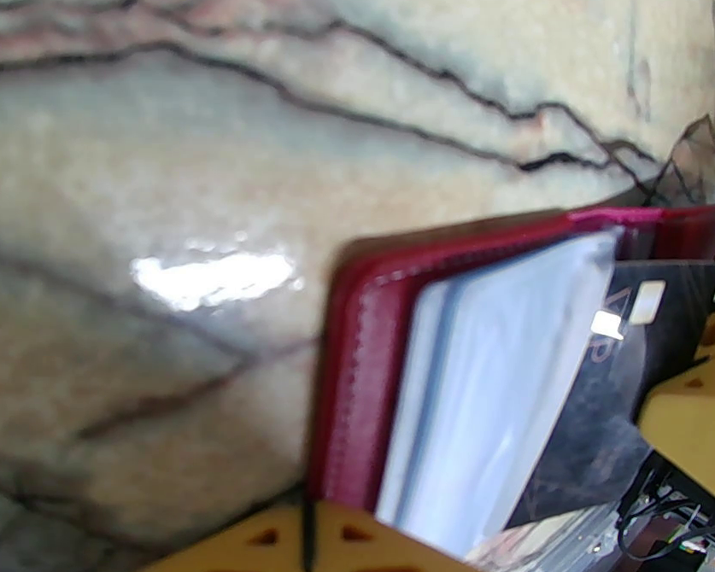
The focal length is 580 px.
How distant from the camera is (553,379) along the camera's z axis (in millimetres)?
113

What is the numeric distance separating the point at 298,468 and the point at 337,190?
0.045 metres

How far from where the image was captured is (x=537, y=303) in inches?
3.87

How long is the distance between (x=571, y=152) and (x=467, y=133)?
3.4 centimetres

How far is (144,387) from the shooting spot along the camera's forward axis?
6.3cm

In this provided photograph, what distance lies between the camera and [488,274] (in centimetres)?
8.6

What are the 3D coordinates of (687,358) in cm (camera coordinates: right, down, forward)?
(9.5, 2.2, 14.1)

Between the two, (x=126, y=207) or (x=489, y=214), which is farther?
(x=489, y=214)

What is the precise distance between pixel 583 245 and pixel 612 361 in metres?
0.035

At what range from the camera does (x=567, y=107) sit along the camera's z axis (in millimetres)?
97

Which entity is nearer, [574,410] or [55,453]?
[55,453]

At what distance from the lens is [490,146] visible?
8.6 cm

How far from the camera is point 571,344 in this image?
111 millimetres

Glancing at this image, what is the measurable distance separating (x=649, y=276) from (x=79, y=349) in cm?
11.3

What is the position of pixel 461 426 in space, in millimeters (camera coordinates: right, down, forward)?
(19, 25, 97)

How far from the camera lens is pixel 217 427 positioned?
0.073 metres

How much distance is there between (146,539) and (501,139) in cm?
8.2

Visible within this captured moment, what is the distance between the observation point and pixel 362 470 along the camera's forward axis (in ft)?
0.298

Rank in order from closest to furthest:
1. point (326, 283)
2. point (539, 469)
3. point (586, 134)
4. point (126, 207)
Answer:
point (126, 207)
point (326, 283)
point (586, 134)
point (539, 469)

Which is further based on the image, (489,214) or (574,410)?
(574,410)

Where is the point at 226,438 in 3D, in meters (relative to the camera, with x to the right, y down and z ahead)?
(-0.018, 0.021, 0.075)

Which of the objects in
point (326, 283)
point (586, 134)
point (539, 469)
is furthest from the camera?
point (539, 469)

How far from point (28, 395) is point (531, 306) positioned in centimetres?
8.0
